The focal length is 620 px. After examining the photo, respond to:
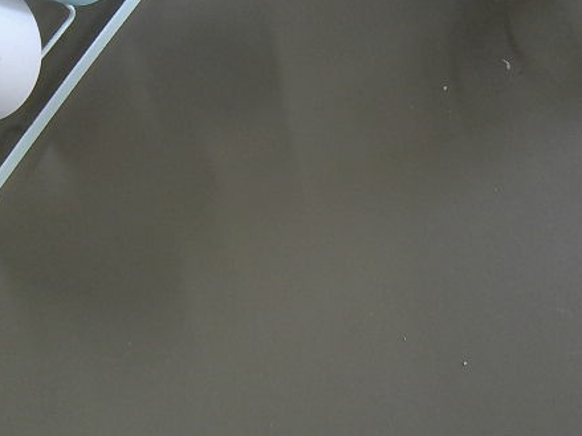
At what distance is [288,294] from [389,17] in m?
0.200

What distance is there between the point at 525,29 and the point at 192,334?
30.4cm

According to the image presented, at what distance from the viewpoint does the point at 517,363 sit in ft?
1.300

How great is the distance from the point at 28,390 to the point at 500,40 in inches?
15.20

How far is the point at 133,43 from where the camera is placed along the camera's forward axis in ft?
1.368

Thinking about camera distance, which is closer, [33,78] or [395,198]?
[33,78]

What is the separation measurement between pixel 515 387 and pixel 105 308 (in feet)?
0.883

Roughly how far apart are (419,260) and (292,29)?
17.7 cm

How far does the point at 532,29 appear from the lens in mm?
419

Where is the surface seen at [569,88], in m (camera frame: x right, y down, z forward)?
(0.190, -0.089, 0.415)

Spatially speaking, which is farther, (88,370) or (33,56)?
(88,370)

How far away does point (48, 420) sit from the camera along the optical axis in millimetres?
393

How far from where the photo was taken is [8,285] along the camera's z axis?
0.401 m

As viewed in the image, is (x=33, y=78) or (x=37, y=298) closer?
(x=33, y=78)

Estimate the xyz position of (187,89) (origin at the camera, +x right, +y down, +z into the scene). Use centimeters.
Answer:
(-6.9, -8.6, 41.4)

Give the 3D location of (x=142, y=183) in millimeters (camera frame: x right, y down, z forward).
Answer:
(-97, -23, 408)

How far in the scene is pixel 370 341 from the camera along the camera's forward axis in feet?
1.306

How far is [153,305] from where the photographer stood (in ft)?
1.313

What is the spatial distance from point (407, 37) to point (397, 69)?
2.4 centimetres

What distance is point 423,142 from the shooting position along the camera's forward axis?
1.348 ft

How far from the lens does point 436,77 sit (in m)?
0.415
